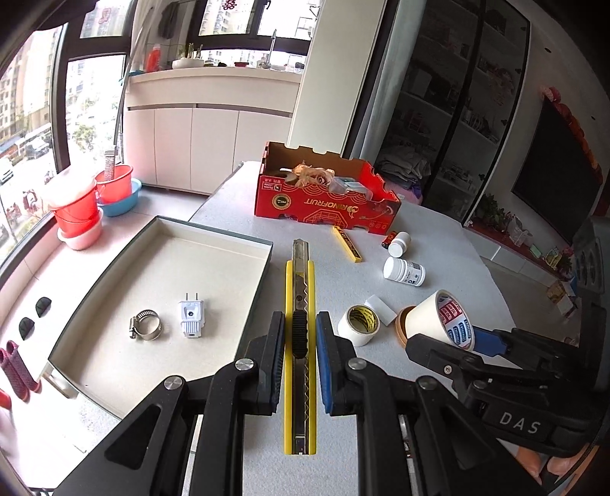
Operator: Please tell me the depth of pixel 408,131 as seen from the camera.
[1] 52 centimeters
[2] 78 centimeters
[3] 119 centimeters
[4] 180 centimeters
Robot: 3
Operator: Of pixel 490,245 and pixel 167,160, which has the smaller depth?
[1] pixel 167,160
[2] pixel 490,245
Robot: 1
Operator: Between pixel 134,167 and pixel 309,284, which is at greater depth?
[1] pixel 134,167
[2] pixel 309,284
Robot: 1
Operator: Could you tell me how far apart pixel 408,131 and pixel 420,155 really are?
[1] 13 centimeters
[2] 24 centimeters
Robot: 2
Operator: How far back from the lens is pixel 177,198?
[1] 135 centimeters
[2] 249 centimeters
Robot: 1
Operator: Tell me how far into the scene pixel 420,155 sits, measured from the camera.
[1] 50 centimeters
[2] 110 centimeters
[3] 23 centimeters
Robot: 2
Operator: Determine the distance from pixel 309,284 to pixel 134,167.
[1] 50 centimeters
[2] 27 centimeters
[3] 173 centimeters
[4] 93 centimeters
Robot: 3
